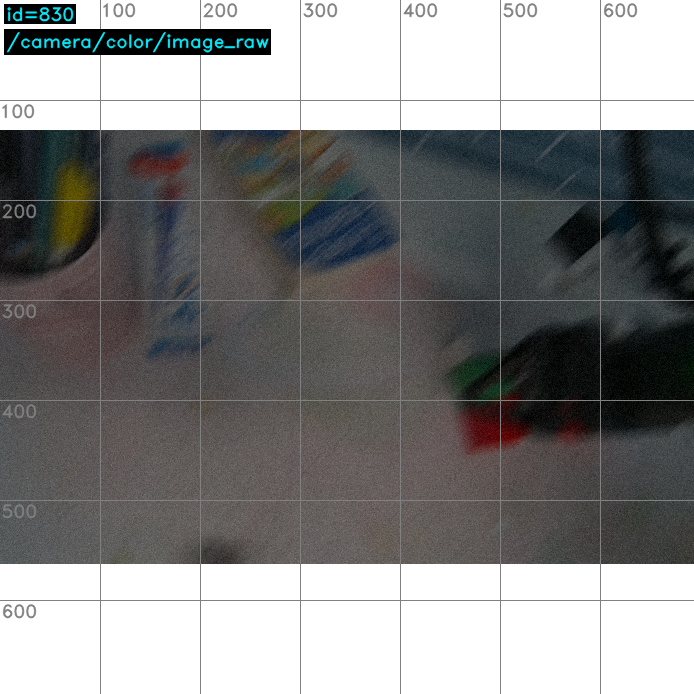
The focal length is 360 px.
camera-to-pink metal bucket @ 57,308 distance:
7.0 inches.
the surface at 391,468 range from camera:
12.9 inches.
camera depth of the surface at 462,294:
17.4 inches.
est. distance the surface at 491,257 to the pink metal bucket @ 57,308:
17.8 inches.
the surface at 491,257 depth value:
19.0 inches.
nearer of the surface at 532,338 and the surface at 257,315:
The surface at 532,338.
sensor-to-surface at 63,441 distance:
9.0 inches.
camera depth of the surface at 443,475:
13.7 inches.
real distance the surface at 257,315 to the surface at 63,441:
7.4 inches.
